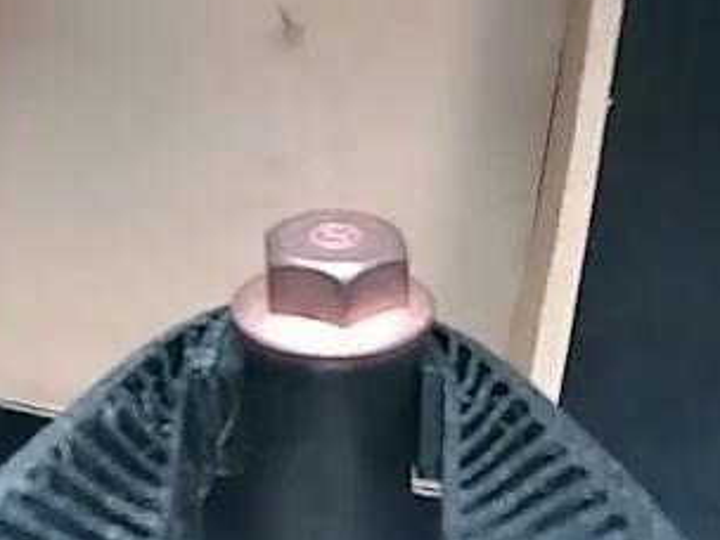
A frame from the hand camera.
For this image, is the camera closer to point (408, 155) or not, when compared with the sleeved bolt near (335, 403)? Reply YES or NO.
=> NO
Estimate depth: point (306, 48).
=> Approximately 0.241 meters.
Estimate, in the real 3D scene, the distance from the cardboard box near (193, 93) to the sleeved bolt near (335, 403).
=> Straight line: 0.142 meters.
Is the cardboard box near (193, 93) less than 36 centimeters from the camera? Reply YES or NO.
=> YES
